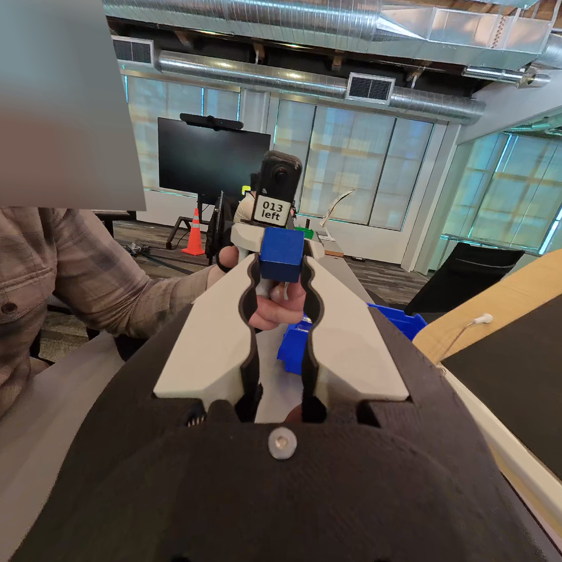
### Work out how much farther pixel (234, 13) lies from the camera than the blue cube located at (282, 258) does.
It's 230 centimeters farther away.

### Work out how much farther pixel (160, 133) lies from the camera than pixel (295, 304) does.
It's 321 centimeters farther away.

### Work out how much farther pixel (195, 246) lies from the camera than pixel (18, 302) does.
It's 345 centimeters farther away.

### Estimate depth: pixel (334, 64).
It's 372 centimeters away.

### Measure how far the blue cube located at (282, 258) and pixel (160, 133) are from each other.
About 432 centimeters, straight-line.

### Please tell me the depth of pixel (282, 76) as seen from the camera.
Pixel (282, 76) sits about 373 centimeters away.

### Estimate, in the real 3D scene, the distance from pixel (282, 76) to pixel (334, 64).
I'd say 85 centimeters.

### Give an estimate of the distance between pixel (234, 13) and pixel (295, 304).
Around 359 centimeters.

